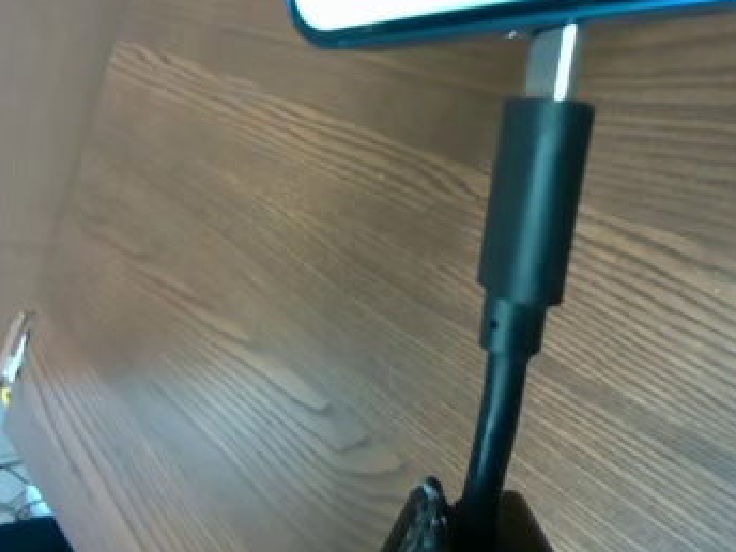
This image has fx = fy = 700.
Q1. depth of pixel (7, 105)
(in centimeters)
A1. It's about 70.4 cm away.

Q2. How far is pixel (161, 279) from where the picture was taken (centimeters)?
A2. 59.9 cm from the camera.

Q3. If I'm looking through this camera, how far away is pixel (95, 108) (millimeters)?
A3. Depth: 744 mm.

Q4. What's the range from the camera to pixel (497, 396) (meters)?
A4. The camera is 0.083 m from pixel (497, 396).

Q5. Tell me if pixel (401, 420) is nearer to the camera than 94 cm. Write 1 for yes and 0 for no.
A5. 1

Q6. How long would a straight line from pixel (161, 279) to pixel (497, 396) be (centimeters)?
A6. About 54.6 cm.

